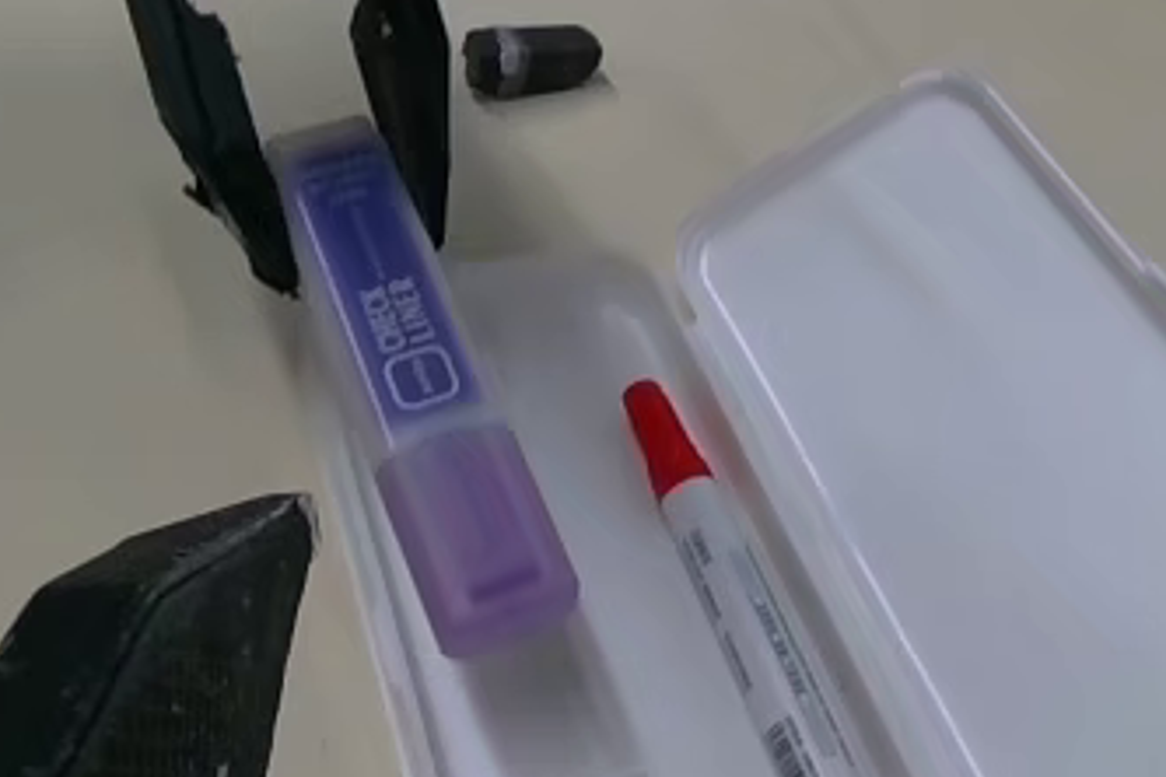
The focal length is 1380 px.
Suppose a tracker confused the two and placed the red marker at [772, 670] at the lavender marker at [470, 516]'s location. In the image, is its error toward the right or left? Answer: Left.
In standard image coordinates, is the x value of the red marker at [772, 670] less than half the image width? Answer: No.
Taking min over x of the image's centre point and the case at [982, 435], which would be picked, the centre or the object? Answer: The centre.
